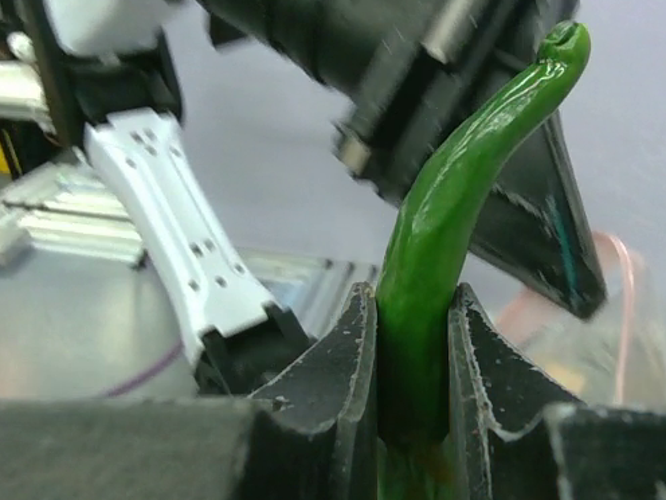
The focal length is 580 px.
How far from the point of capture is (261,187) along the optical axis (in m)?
0.734

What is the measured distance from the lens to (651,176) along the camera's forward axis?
0.584 m

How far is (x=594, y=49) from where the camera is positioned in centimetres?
53.7

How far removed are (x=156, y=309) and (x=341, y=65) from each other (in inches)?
20.72

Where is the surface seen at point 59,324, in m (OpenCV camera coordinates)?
(-0.283, 0.078, 0.664)

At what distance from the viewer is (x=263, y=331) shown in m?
0.417

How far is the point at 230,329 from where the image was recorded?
409 millimetres

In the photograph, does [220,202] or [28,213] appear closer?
[220,202]

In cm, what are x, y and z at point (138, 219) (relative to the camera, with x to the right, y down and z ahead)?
(-13.7, -2.2, 44.5)

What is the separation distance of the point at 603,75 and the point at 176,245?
0.434m

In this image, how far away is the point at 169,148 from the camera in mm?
464

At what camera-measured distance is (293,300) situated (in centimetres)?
68.5

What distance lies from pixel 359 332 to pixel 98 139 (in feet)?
1.295

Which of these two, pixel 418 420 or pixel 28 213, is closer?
pixel 418 420

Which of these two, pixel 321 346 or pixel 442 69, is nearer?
pixel 321 346

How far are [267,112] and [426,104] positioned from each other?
0.512 meters

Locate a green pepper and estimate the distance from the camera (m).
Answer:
(455, 194), 0.114 m

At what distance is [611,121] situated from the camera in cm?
56.7
